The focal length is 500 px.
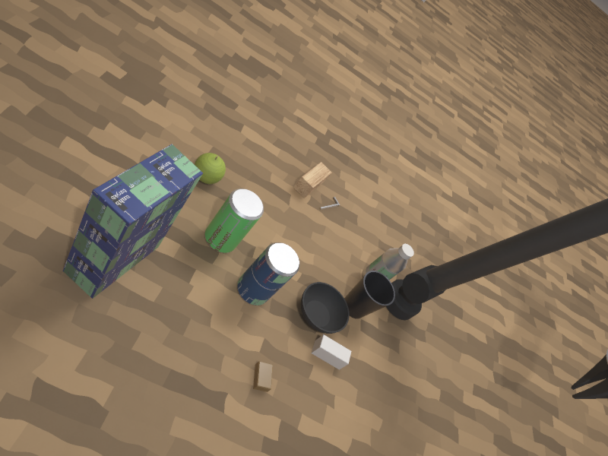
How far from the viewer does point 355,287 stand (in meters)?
1.00

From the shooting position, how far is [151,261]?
0.86 meters

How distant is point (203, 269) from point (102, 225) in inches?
10.73

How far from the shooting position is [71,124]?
3.037ft

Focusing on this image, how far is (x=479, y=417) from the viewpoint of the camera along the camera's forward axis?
1.05 meters

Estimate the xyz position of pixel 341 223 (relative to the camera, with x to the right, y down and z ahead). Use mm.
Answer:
(87, -11, 1162)

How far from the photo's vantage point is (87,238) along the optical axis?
0.69 meters

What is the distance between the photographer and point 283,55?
1422 millimetres

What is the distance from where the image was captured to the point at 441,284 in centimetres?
99.6

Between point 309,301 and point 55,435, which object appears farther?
point 309,301

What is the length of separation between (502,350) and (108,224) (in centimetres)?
96.9

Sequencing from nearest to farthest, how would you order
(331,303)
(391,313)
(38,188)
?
(38,188) < (331,303) < (391,313)

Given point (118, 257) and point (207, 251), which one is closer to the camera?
point (118, 257)

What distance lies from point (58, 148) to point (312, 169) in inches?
20.47

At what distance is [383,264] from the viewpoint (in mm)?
1047

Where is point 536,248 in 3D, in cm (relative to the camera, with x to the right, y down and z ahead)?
(39.0, 3.5, 84.5)

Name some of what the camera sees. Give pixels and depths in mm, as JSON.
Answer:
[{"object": "box", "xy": [331, 352], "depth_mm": 908}, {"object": "block", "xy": [263, 376], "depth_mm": 829}, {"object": "cup", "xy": [376, 289], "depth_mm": 1025}, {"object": "bowl", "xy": [324, 308], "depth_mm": 993}]

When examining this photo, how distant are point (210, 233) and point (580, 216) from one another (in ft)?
2.02
